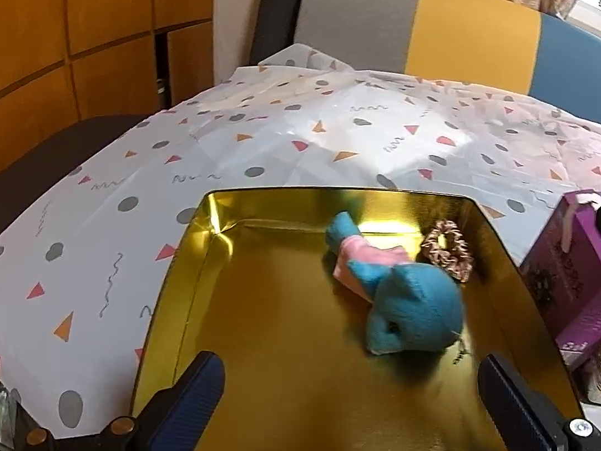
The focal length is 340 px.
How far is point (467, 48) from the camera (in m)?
0.831
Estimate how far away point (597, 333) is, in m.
0.219
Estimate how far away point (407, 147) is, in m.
0.527
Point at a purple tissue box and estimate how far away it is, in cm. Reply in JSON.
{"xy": [575, 270], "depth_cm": 21.8}
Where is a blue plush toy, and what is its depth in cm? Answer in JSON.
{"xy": [409, 303], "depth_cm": 21.3}
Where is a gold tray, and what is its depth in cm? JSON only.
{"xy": [176, 292], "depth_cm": 23.9}
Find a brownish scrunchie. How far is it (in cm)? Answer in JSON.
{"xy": [448, 253], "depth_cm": 31.8}
